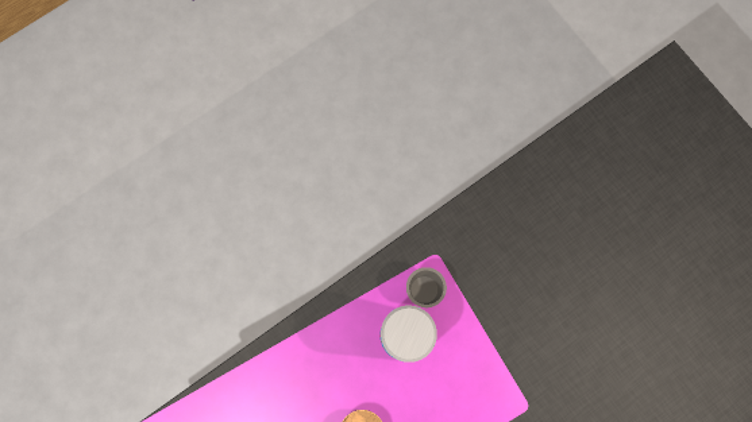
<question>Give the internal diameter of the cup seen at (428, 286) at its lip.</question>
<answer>around 2 inches</answer>
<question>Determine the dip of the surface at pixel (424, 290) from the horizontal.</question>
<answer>around 0 degrees</answer>
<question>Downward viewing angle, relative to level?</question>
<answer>around 77 degrees</answer>
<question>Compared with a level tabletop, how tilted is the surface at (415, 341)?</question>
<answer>around 0 degrees</answer>
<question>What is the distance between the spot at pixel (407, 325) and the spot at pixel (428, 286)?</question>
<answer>around 5 inches</answer>
